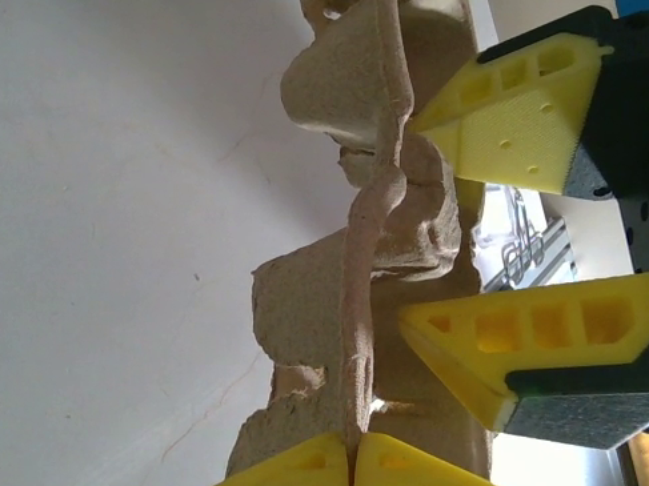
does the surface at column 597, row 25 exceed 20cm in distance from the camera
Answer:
No
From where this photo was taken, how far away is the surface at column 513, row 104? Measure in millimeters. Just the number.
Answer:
156
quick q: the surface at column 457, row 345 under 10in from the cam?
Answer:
Yes
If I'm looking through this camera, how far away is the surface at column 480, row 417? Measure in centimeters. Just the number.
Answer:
12.8
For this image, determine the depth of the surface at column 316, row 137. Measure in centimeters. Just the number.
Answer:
42.9
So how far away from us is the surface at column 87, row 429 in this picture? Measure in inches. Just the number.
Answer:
11.1
